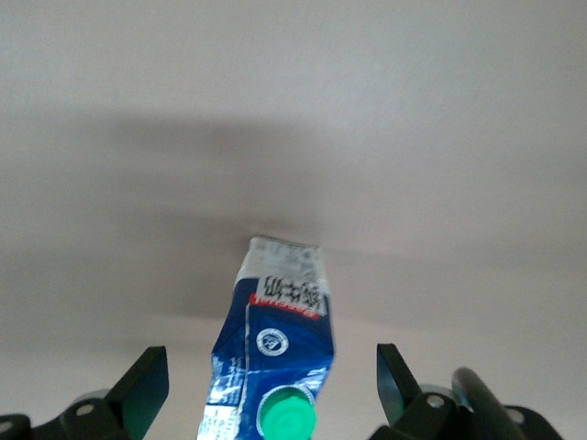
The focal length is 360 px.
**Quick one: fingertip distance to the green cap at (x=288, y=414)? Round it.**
Approx. 6 centimeters.

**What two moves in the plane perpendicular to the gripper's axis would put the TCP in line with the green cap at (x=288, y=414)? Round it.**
Right 1 centimeter; down 5 centimeters.

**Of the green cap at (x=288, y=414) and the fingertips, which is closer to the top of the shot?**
The fingertips are closer to the top edge than the green cap at (x=288, y=414).

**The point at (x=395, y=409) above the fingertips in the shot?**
No.

